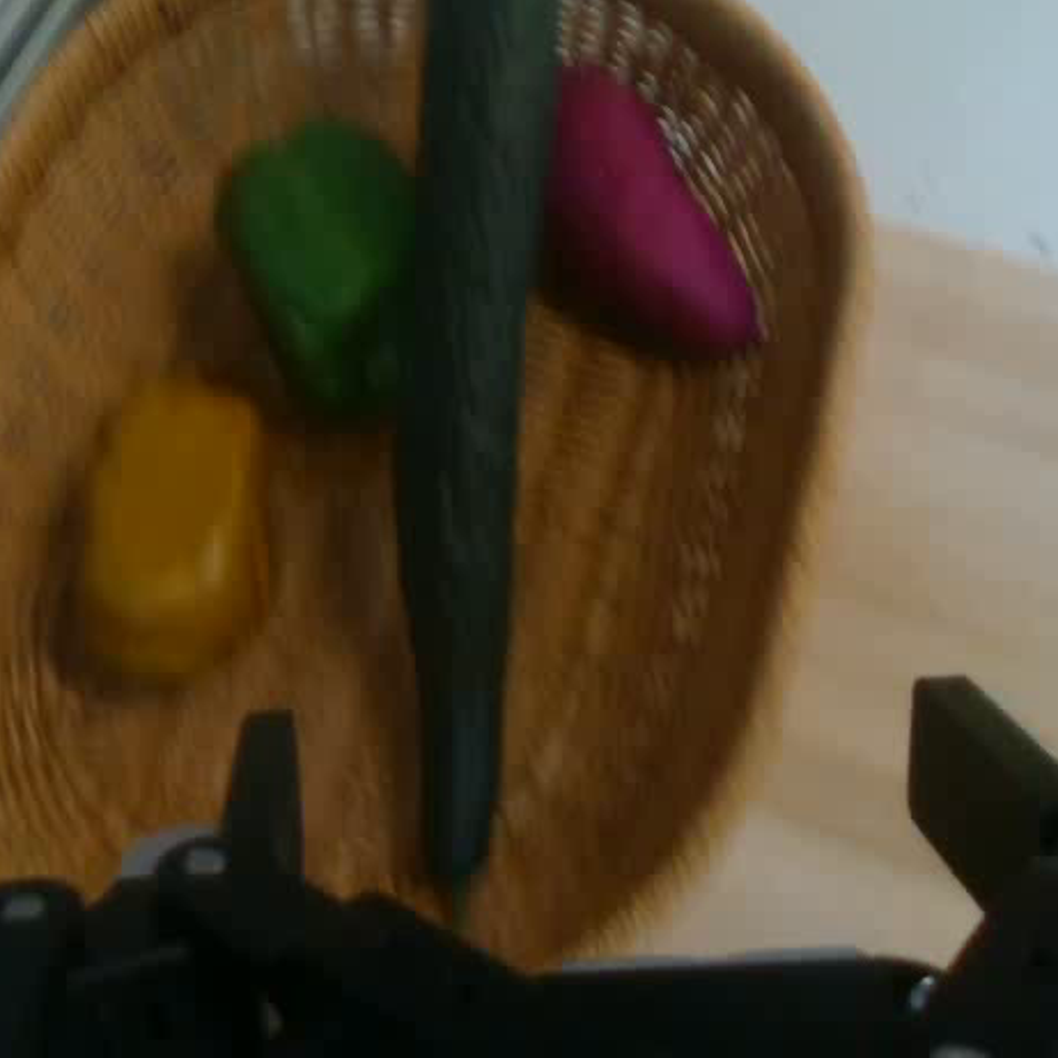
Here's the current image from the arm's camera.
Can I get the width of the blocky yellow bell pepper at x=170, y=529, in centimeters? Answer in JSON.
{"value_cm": 6}
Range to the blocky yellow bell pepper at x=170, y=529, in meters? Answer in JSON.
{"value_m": 0.38}
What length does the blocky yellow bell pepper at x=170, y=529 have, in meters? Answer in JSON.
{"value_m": 0.09}
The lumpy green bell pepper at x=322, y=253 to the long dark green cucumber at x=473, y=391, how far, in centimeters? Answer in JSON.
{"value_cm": 7}
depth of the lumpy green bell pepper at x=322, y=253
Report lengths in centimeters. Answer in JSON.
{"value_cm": 41}
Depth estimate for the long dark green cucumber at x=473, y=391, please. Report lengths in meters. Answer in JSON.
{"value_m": 0.37}
